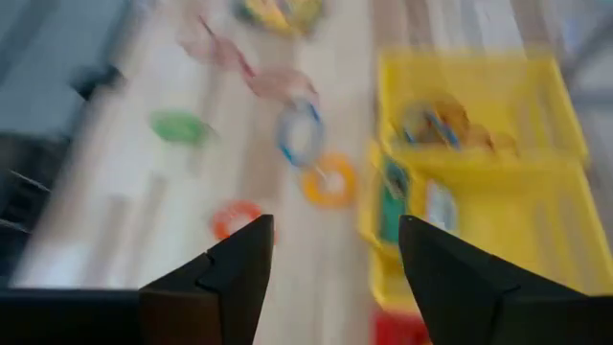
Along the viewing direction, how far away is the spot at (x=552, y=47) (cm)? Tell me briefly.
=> Relative to the camera, the spot at (x=552, y=47) sits at a depth of 35.2 centimeters.
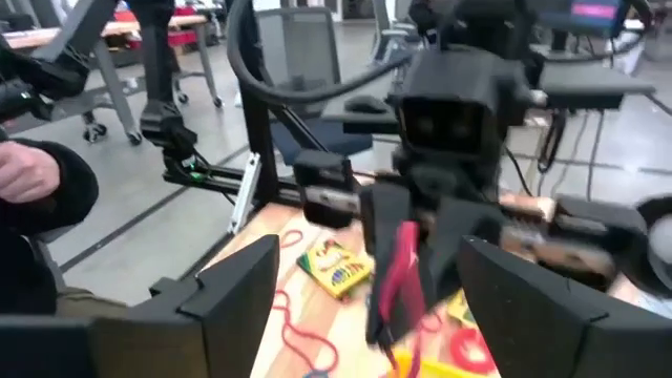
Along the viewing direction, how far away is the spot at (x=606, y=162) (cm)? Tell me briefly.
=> Relative to the camera, the spot at (x=606, y=162) sits at a depth of 255.3 centimeters.
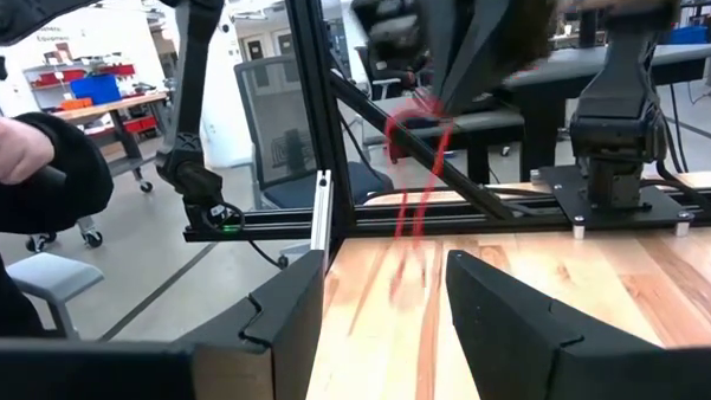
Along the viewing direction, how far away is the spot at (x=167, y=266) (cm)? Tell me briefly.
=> Relative to the camera, the spot at (x=167, y=266) sits at a depth of 244.4 centimeters.
